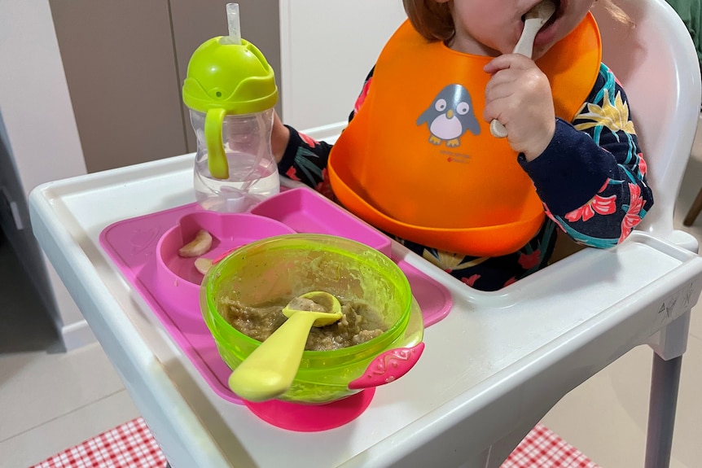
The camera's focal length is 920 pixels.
The range from the camera to the pink bowl base at column 312, row 413 is 23.2 in.
The range from the camera to the green cup lid at column 229, row 78 is 28.3 in.
The range from the camera to the orange silicone bib at column 449, row 145 is 32.3 in.
The range from the camera to the pink silicone plate at column 232, row 231 is 30.5 in.
The range from the camera to the yellow-green spoon at column 283, row 348 is 21.2 in.
The range from the camera to pixel column 300, row 208 is 32.5 in.
The range from the camera to pixel column 493, row 326 is 26.5 in.
